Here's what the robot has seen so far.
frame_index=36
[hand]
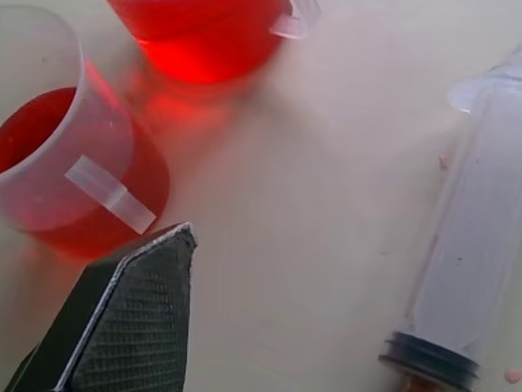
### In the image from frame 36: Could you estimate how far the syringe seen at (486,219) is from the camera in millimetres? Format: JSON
{"answer_mm": 207}

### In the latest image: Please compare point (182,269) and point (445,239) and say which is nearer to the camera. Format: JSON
{"answer": "point (182,269)"}

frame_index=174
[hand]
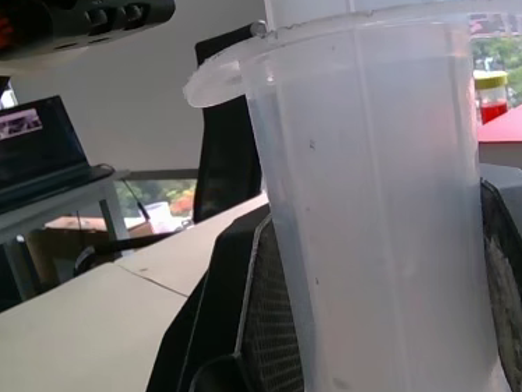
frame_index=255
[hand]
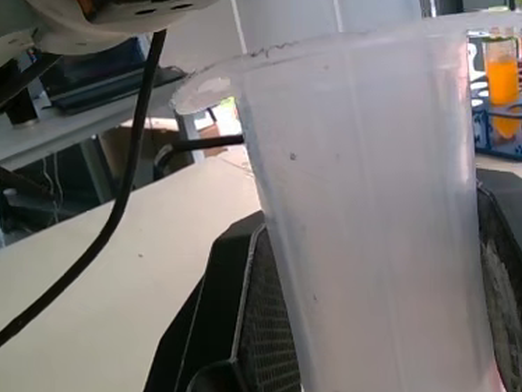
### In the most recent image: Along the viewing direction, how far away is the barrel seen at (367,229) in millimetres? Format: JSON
{"answer_mm": 75}

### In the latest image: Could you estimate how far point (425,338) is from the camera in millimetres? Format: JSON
{"answer_mm": 80}

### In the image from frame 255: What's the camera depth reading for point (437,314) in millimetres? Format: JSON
{"answer_mm": 79}

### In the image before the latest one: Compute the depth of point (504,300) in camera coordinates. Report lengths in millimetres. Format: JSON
{"answer_mm": 74}

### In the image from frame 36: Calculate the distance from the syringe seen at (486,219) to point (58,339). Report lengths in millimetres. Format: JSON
{"answer_mm": 178}

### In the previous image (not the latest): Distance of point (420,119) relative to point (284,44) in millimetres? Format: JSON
{"answer_mm": 21}

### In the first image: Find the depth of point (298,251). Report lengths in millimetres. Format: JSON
{"answer_mm": 223}

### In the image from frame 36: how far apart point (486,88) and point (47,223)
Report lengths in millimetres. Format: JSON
{"answer_mm": 191}

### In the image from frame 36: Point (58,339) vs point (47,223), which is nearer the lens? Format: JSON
{"answer": "point (58,339)"}

